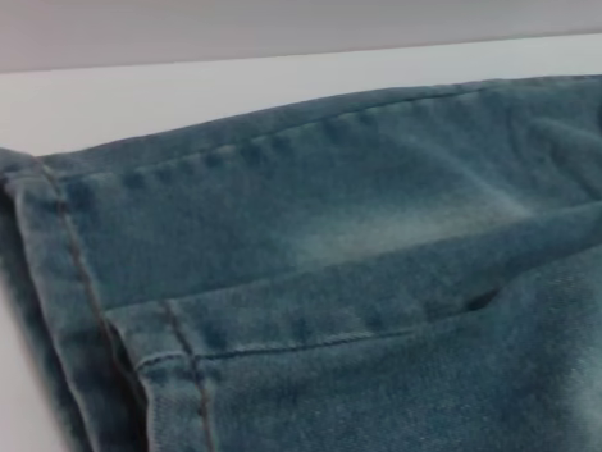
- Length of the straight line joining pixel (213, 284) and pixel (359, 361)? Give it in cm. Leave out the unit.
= 5.0
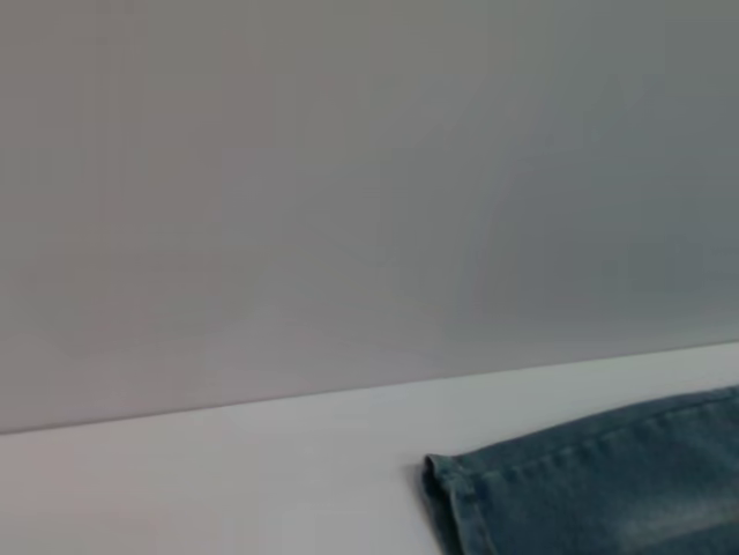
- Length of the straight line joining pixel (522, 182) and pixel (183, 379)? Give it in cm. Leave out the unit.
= 19.6
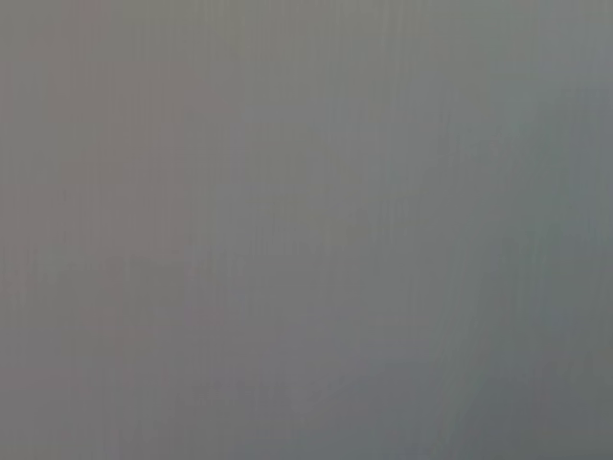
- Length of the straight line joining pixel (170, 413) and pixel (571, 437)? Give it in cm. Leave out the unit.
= 23.9
